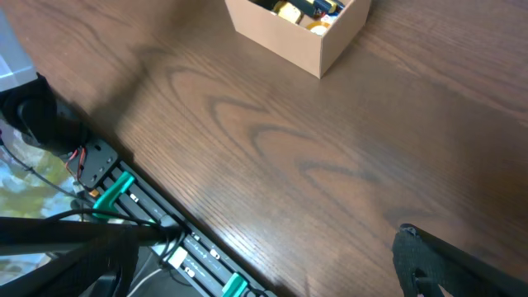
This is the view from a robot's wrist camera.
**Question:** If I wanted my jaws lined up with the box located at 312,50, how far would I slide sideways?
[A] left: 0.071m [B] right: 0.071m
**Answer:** [B] right: 0.071m

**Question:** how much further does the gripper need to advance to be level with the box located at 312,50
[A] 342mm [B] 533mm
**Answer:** [A] 342mm

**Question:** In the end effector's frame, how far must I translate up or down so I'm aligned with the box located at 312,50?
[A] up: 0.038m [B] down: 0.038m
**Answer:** [A] up: 0.038m

